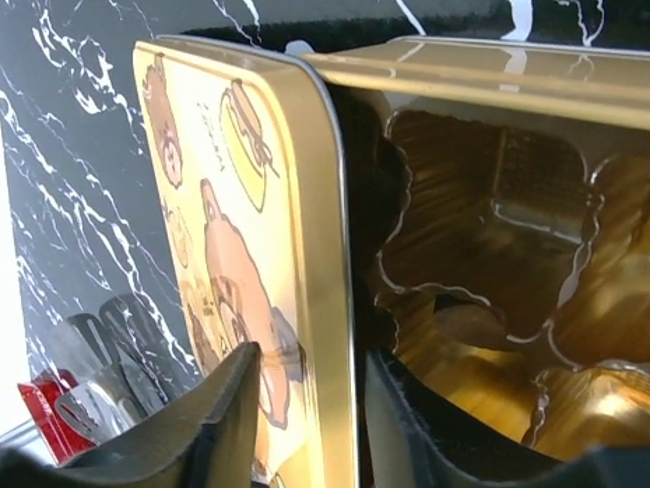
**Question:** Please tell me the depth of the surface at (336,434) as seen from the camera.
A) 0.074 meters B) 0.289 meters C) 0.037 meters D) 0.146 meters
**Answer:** D

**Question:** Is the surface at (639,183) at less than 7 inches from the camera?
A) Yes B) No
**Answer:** A

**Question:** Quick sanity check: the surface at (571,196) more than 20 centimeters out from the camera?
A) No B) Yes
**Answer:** A

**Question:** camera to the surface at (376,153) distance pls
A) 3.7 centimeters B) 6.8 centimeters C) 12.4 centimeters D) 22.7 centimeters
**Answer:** C

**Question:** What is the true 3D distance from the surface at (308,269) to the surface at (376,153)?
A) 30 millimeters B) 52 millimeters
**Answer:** A

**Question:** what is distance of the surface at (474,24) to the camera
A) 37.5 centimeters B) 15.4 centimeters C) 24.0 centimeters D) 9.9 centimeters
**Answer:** B

